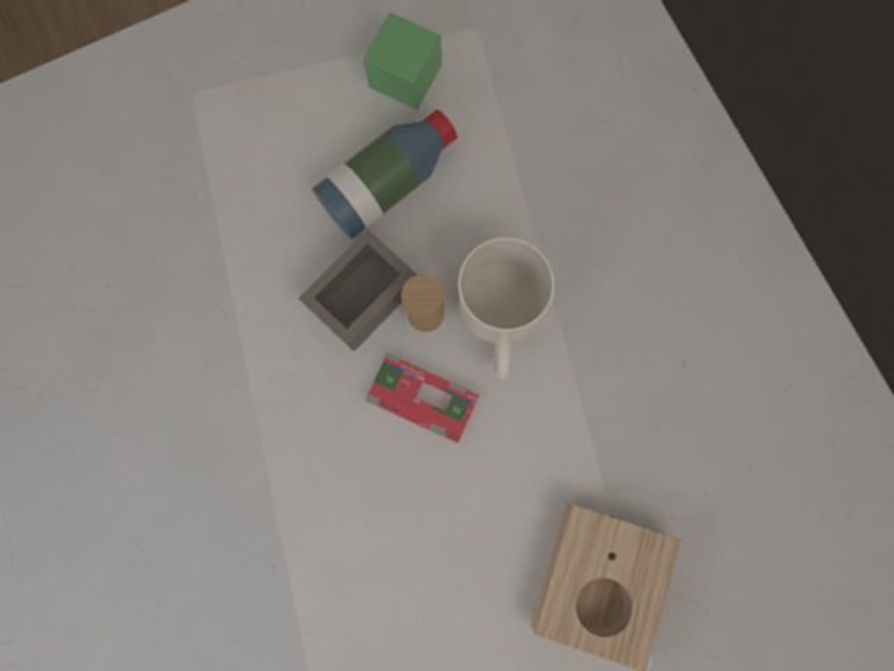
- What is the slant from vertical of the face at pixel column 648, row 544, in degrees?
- 90 deg.
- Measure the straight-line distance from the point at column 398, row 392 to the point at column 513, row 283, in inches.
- 5 inches.
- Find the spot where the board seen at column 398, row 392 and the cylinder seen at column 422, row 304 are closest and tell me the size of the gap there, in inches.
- 1 inch.
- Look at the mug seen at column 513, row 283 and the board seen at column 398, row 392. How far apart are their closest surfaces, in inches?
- 1 inch.
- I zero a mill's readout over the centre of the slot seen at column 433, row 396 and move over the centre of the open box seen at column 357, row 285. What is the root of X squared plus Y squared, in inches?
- 4 inches.
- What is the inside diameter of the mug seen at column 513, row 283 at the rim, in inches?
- 3 inches.
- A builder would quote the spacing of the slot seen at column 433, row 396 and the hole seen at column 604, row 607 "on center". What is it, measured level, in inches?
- 8 inches.
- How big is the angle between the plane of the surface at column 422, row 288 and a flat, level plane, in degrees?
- 0 deg.
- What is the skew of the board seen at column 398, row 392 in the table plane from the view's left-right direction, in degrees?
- 25 deg.
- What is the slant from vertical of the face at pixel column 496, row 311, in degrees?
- 90 deg.
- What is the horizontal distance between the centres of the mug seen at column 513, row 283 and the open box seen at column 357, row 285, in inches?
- 5 inches.
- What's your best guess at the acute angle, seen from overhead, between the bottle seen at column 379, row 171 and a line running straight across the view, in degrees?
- 40 deg.
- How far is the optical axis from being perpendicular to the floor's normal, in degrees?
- 81 deg.
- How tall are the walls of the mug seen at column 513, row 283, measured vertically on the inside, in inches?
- 3 inches.
